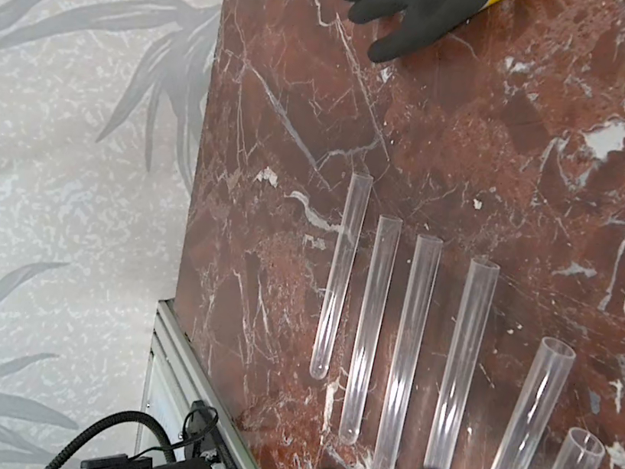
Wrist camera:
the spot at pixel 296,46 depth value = 46.4 cm
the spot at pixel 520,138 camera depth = 25.1 cm
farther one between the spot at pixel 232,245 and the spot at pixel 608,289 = The spot at pixel 232,245
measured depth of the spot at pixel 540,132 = 24.1 cm
